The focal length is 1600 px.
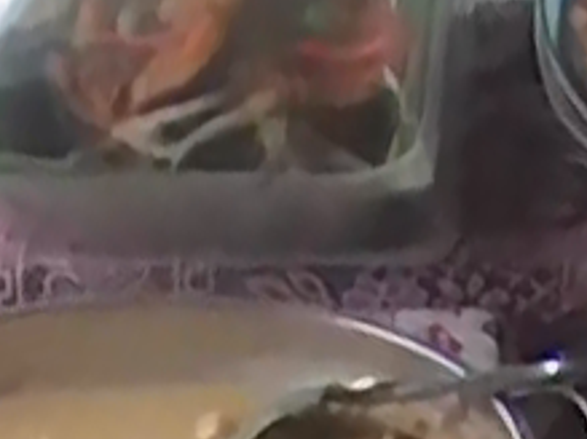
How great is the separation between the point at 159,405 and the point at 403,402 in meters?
0.119

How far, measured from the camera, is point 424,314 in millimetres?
752

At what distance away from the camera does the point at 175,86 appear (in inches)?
33.60

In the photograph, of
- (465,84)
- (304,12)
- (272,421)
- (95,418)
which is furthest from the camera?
(304,12)

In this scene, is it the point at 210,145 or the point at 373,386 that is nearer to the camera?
the point at 373,386

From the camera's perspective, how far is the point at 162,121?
807 millimetres

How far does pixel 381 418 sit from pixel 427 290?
13.3cm

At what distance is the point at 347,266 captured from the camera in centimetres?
76.7

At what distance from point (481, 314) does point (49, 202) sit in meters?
0.218

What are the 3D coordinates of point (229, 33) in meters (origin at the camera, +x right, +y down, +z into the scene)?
(-0.035, -0.102, 0.875)

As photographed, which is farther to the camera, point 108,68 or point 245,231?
point 108,68

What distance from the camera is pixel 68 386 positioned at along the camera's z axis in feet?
2.407

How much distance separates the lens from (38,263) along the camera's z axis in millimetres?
801

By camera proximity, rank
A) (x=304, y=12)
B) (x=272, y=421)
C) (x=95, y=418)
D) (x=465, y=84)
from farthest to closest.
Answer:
1. (x=304, y=12)
2. (x=465, y=84)
3. (x=95, y=418)
4. (x=272, y=421)

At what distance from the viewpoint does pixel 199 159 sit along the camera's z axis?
2.506ft

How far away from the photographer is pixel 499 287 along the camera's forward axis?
0.777 meters

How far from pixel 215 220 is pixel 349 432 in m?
0.149

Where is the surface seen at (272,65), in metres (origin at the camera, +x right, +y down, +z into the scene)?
(-0.012, -0.083, 0.862)

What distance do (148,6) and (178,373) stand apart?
0.824 feet

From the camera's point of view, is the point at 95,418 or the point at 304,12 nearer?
the point at 95,418

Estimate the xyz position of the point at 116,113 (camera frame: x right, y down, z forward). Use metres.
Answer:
(-0.093, -0.055, 0.841)

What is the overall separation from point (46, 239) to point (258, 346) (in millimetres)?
145

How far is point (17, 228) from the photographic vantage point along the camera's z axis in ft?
2.626
